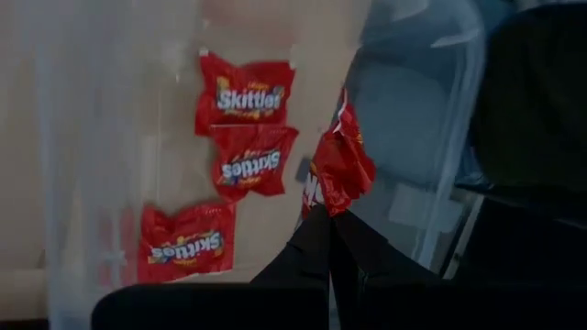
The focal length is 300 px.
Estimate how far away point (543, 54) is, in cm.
50.0
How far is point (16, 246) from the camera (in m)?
0.211
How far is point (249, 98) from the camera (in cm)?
24.1
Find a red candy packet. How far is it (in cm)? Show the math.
Location: (248, 90)
Endpoints: (201, 92), (288, 98)
Span in the image = √((288 − 201)² + (98 − 92)²) = 87 px
Real span ≈ 7.3 cm
Distance from the camera = focal length × real span / span in the image = 300 × 7.3 / 87 = 25.2 cm
